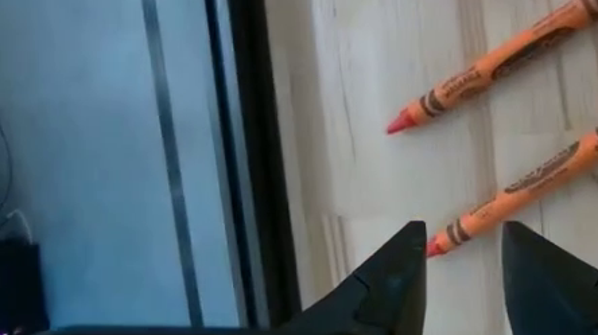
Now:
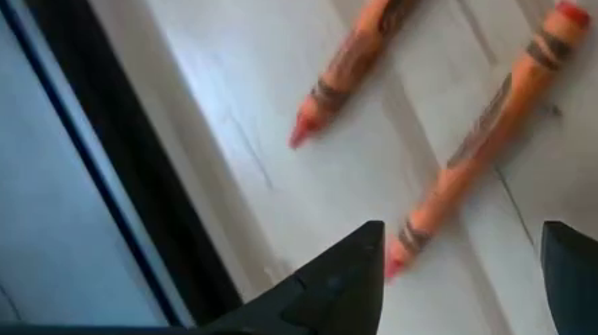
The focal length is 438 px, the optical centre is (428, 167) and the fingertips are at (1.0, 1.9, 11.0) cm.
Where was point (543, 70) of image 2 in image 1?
out of view
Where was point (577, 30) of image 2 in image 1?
out of view
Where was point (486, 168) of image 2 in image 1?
[533, 203]
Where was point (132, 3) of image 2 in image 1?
out of view
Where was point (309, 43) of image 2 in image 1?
[428, 62]
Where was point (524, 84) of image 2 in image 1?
[586, 153]
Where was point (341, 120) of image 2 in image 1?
[434, 127]
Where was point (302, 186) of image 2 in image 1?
[381, 163]
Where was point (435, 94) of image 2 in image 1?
[514, 134]
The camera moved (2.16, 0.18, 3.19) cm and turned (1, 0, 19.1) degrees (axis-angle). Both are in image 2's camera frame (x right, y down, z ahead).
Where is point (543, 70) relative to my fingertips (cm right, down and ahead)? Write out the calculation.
Match in image 1: out of view, so can't triangulate
Depth ≈ 9.4 cm
Right of the camera = (x - centre x) * depth / focal length = (543 - 428) * 9.4 / 438 = 2.5 cm
Down from the camera = (y - centre y) * depth / focal length = (70 - 167) * 9.4 / 438 = -2.1 cm
Offset = (right, down, depth) - fingertips = (2.5, -2.1, 9.4) - (1.0, 1.9, 11.0) = (1.5, -4.0, -1.6) cm
Between the fingers? no
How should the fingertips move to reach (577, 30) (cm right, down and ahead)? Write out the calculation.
Match in image 1: out of view, so can't triangulate
Depth ≈ 9.0 cm
Right of the camera = (x - centre x) * depth / focal length = (577 - 428) * 9.0 / 438 = 3.1 cm
Down from the camera = (y - centre y) * depth / focal length = (30 - 167) * 9.0 / 438 = -2.8 cm
Offset = (right, down, depth) - fingertips = (3.1, -2.8, 9.0) - (1.0, 1.9, 11.0) = (2.1, -4.7, -2.0) cm
Between the fingers? no
